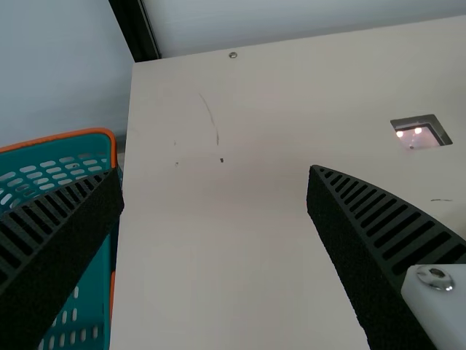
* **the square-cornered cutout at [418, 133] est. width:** 2.5 inches
